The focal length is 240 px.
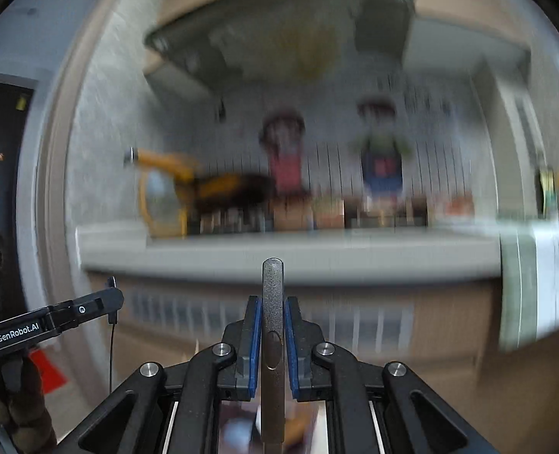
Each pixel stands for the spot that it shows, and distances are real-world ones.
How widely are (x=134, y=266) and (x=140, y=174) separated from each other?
1.571ft

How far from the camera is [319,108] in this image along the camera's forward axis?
87.8 cm

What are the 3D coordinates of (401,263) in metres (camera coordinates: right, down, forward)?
(0.161, 0.046, 0.279)

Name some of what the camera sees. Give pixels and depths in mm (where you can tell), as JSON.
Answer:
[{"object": "white cloth", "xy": [543, 274]}, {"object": "silver spoon", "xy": [272, 300], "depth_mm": 109}]

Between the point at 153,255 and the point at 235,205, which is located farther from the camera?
the point at 235,205

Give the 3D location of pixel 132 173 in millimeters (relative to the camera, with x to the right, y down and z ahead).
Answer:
(-521, -201, 710)

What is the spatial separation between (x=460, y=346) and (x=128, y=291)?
0.685 m

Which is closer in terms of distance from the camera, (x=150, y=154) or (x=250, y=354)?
(x=250, y=354)

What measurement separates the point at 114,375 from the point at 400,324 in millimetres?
832

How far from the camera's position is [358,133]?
84.2cm

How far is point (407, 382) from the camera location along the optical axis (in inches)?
2.24

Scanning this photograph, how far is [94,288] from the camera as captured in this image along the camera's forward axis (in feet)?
1.677

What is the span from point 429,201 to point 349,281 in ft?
2.204

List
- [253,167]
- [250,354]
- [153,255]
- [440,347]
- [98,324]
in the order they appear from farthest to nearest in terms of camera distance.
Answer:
1. [253,167]
2. [98,324]
3. [153,255]
4. [440,347]
5. [250,354]

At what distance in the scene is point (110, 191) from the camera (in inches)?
24.41

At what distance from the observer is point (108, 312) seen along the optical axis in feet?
0.511

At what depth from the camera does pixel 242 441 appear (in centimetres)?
18.9

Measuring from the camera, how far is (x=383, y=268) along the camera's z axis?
0.940 feet
